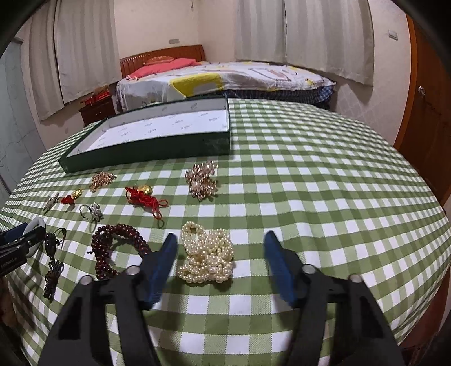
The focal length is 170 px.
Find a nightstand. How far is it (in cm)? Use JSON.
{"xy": [94, 112], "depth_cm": 154.7}
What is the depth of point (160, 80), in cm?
58.8
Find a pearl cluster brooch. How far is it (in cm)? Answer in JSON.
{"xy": [210, 254], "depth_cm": 11.3}
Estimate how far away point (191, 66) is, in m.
1.803
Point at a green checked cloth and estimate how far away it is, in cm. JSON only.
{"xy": [306, 173], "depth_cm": 19.0}
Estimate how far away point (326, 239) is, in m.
0.125
